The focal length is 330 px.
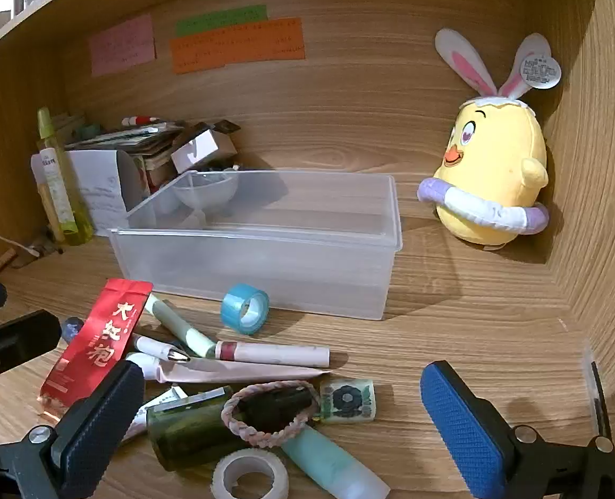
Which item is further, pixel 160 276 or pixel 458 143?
pixel 458 143

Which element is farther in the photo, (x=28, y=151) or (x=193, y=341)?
(x=28, y=151)

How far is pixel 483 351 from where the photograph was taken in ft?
0.74

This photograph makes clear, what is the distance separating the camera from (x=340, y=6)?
35.5 centimetres

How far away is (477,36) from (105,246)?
600mm

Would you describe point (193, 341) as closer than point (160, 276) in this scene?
Yes

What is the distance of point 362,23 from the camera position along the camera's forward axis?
1.193 ft

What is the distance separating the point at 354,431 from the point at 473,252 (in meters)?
0.26

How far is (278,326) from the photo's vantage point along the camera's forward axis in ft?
0.87

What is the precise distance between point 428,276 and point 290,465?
0.23 m

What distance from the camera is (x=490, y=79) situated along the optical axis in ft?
1.06

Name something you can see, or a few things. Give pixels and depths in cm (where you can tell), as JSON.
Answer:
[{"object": "white tape roll", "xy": [250, 483], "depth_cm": 14.8}, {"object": "blue tape roll", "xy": [244, 309], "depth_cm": 25.2}, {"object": "red tea packet", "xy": [96, 345], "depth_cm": 19.0}, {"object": "dark green bottle", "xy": [202, 429], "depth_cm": 14.6}, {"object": "yellow chick plush", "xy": [489, 180], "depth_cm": 29.3}, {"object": "hair tie", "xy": [268, 411]}]

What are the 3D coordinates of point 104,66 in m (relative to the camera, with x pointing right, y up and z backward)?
(-0.352, 0.340, -0.436)

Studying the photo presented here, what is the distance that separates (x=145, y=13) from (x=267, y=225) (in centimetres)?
41.8

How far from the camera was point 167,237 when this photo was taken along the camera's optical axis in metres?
0.26

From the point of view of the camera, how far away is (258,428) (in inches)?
6.19

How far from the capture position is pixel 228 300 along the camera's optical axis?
0.24 m

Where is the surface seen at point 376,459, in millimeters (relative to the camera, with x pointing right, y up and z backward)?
(43, -122, -160)
